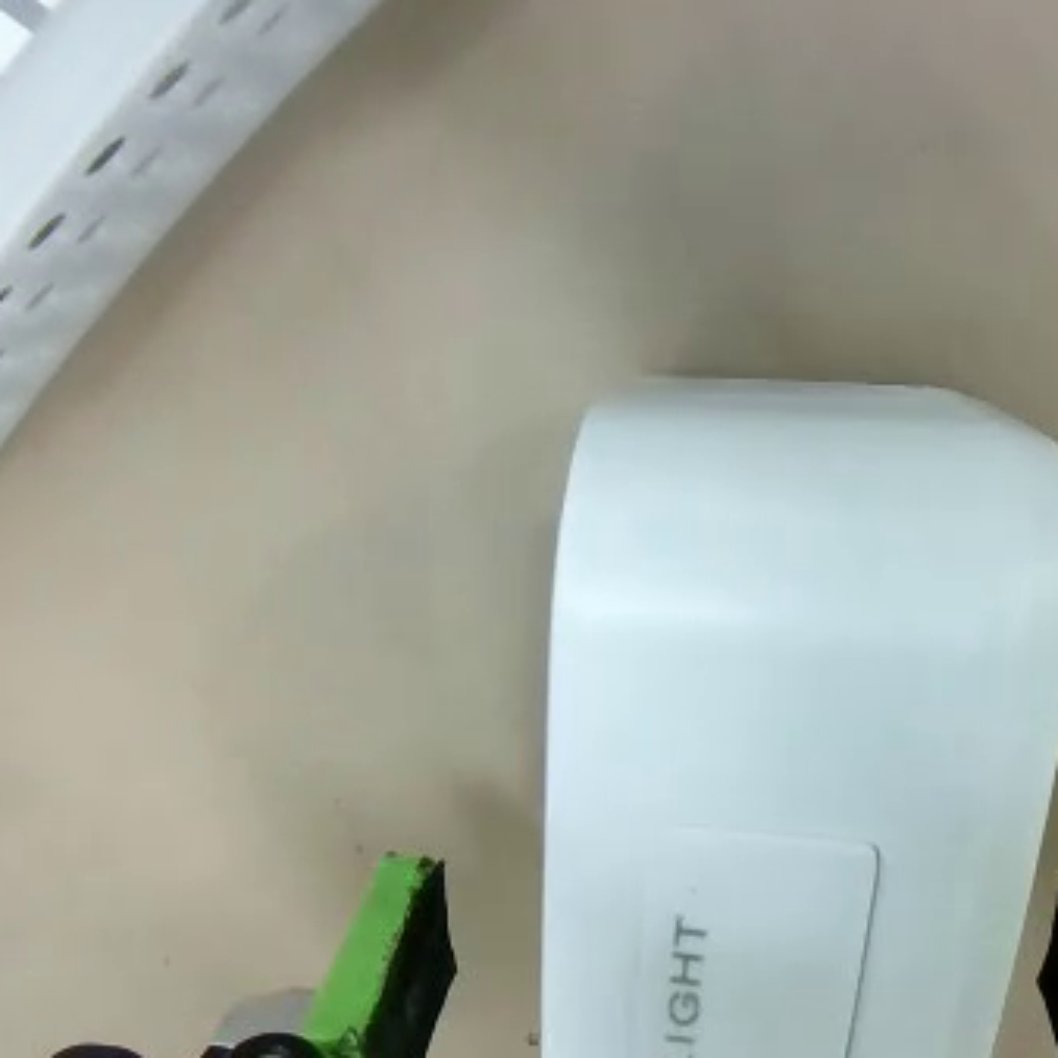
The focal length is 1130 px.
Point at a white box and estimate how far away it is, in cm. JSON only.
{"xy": [806, 680], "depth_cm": 9.9}
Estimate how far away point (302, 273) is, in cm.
16.3
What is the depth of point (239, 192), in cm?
16.0
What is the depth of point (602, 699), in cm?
10.1
